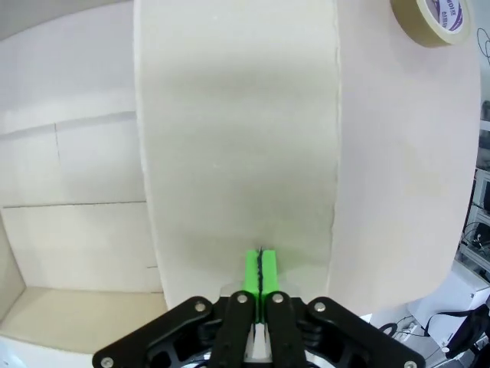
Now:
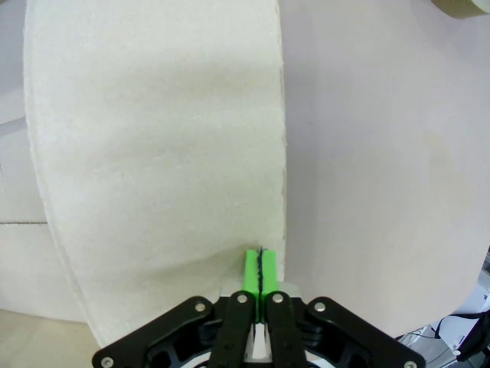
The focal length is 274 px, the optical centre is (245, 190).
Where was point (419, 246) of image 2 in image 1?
[396, 228]
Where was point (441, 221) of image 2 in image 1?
[413, 209]
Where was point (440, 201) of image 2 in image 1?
[411, 192]
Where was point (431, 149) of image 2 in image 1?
[402, 151]
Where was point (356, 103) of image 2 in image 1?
[344, 117]
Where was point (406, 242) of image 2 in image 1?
[384, 224]
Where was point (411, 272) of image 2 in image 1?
[390, 250]
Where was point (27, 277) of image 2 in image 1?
[71, 253]
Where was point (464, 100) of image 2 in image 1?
[432, 113]
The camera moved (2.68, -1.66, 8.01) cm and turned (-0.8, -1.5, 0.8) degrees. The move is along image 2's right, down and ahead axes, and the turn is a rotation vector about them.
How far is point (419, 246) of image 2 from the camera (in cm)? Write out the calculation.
In image 1: (396, 228)
Lens distortion: too large to triangulate
Depth ≈ 26.0 cm
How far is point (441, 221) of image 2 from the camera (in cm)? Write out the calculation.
In image 1: (413, 209)
Lens distortion: too large to triangulate
Depth ≈ 25.4 cm
